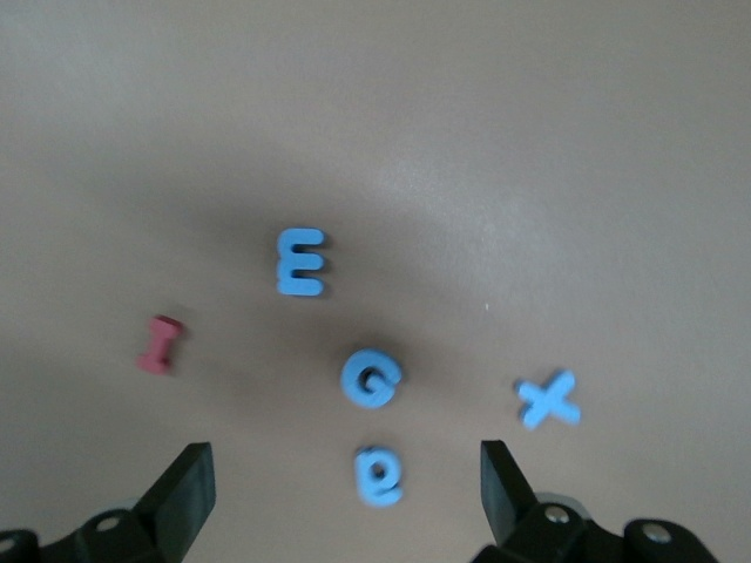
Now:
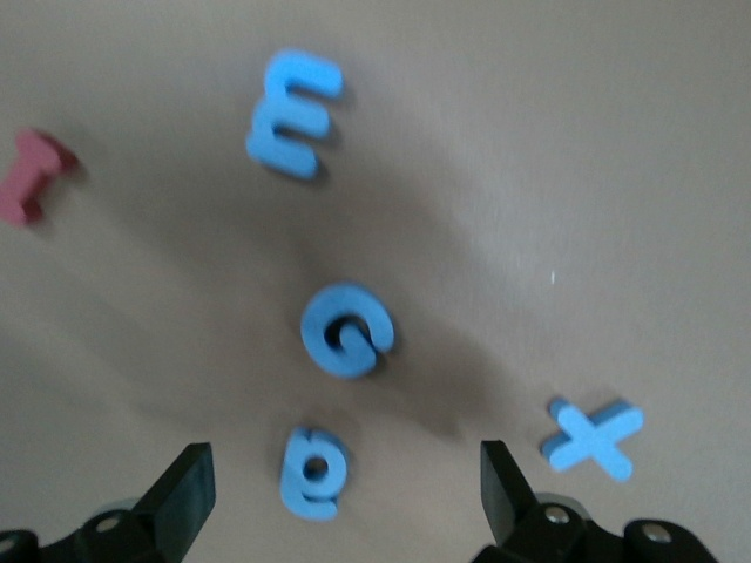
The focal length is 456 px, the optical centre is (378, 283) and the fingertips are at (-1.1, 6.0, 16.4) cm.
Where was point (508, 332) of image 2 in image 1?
[474, 346]
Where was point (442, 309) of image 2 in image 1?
[427, 344]
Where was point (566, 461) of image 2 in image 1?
[533, 422]
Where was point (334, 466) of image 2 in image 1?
[391, 465]
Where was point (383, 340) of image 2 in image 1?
[395, 378]
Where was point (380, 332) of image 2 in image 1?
[392, 373]
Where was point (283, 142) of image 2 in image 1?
[298, 278]
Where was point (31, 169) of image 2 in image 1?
[160, 339]
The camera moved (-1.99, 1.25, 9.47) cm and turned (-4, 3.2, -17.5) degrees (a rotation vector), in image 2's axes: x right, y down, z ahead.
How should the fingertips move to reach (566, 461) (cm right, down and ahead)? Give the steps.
Same point in image 1: (533, 422)
Lens distortion: small
Without the rotation = (533, 422) rotated by (4, -3.2, 17.5) degrees = (460, 421)
Shift in x = 460 - 566 = -106 px
Pixels from centre = 460 - 378 = 82 px
Depth = (focal length × move right - pixels from centre × move ahead) / shift = (456 × (-1.99) - 82 × 9.47) / (-106) = (-907.44 - 776.54) / (-106) = -1683.98 / (-106) = 15.9 cm
Right of the camera = (x - centre x) × depth / focal length = (566 - 378) × 15.9 / 456 = 6.6 cm
Down from the camera = (y - centre y) × depth / focal length = (461 - 283) × 15.9 / 456 = 6.2 cm
From the fingertips = (right, down, depth) - fingertips = (6.6, 6.2, 15.9) - (-1.1, 6.0, 16.4) = (7.7, 0.2, -0.5) cm
Would closing now pinch that exact spot? no
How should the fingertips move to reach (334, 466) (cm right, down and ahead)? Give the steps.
Same point in image 1: (391, 465)
Lens distortion: small
Without the rotation = (391, 465) rotated by (4, -3.2, 17.5) degrees = (317, 422)
Shift in y = 422 - 466 = -44 px
Pixels from centre = 422 - 283 = 139 px
Depth = (focal length × move down - pixels from centre × move ahead) / shift = (456 × 1.25 - 139 × 9.47) / (-44) = (570 - 1316.33) / (-44) = -746.33 / (-44) = 17.0 cm
Right of the camera = (x - centre x) × depth / focal length = (334 - 378) × 17.0 / 456 = -1.6 cm
Down from the camera = (y - centre y) × depth / focal length = (466 - 283) × 17.0 / 456 = 6.8 cm
From the fingertips = (right, down, depth) - fingertips = (-1.6, 6.8, 17.0) - (-1.1, 6.0, 16.4) = (-0.5, 0.8, 0.6) cm
Would closing now pinch that exact spot? maybe
